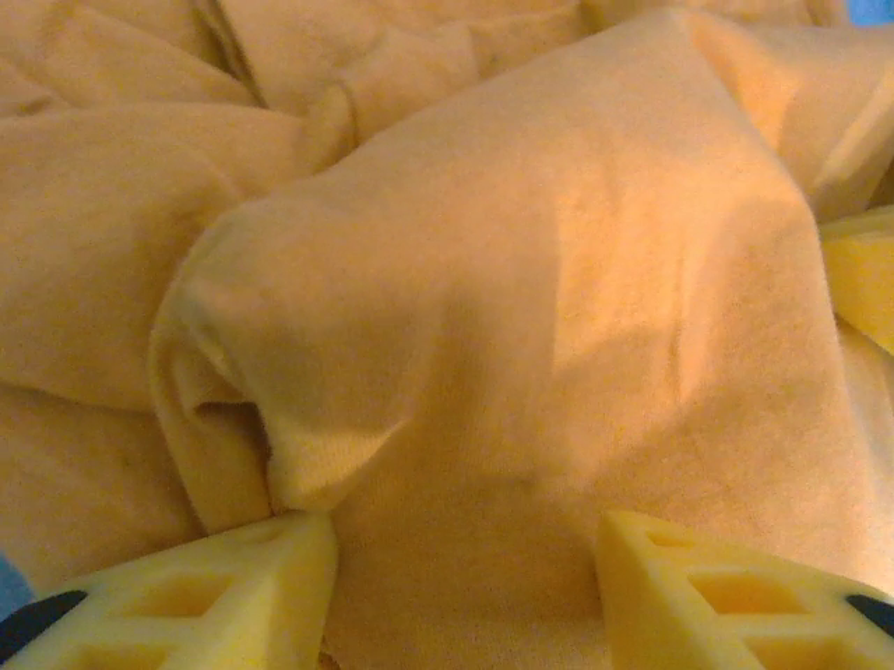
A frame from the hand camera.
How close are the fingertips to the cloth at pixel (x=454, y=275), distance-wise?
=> 4.5cm
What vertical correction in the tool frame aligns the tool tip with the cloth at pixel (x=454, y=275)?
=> up by 4.4cm
